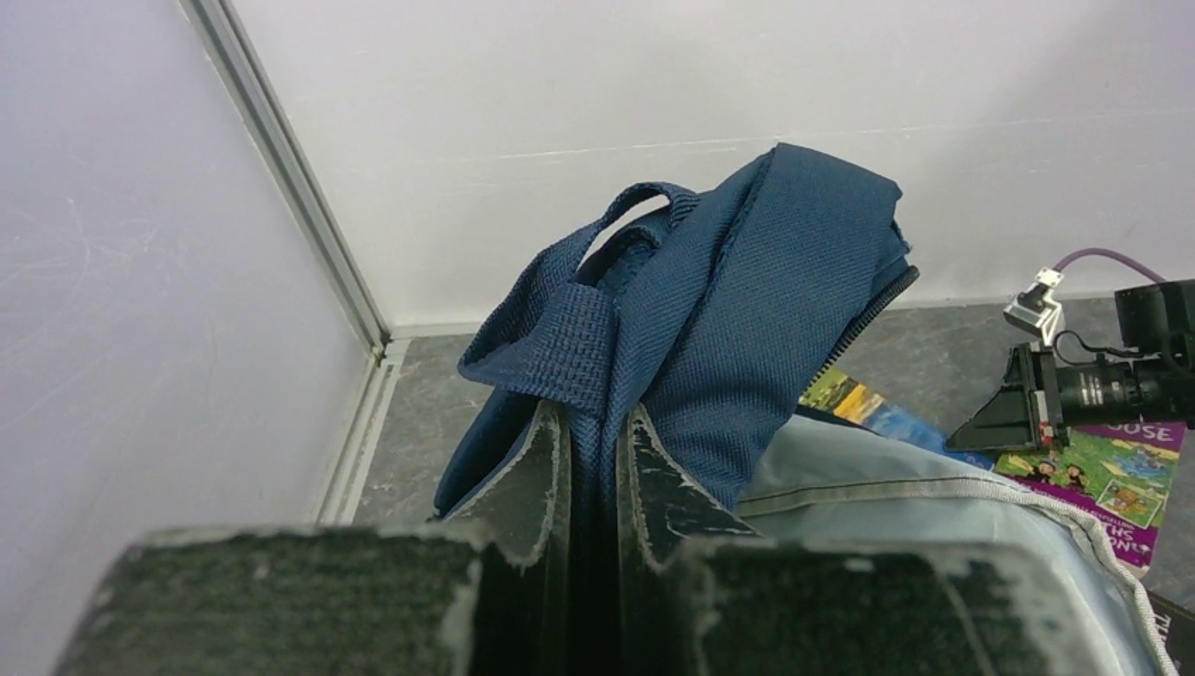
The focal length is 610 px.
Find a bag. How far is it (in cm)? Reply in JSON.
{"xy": [695, 324], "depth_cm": 13.9}
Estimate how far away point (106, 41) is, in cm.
46.6
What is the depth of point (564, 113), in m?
0.64
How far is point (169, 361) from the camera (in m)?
0.51
